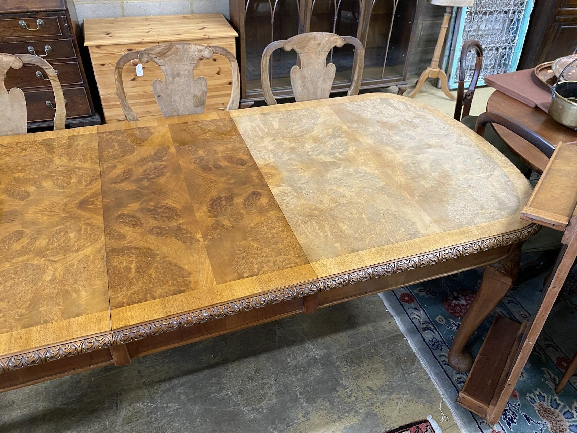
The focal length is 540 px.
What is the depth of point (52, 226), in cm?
167.6
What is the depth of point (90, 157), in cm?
196.7
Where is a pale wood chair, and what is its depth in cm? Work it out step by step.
Position in the image: (176, 78)
Edge pixels: (114, 79), (240, 78)
Apparent size = sqrt((240 - 114)^2 + (79 - 78)^2) = 126 px
Real size: about 52.0 cm
Depth = focal length * real size / apparent size = 540 * 52.0 / 126 = 222.9 cm
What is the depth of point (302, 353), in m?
2.237
